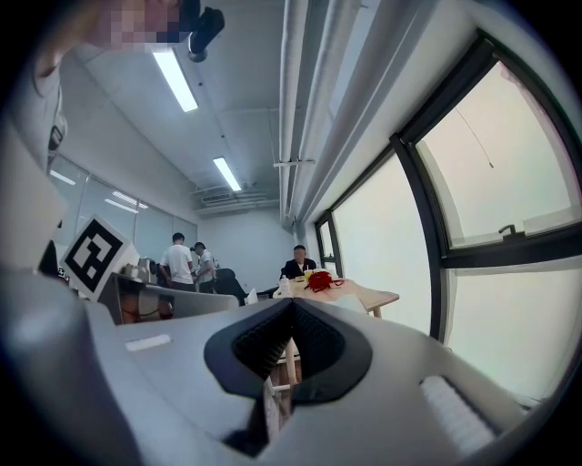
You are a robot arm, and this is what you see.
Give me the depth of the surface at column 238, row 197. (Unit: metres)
3.80
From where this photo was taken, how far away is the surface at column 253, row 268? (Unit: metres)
3.86
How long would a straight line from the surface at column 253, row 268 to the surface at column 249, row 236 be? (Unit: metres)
0.99
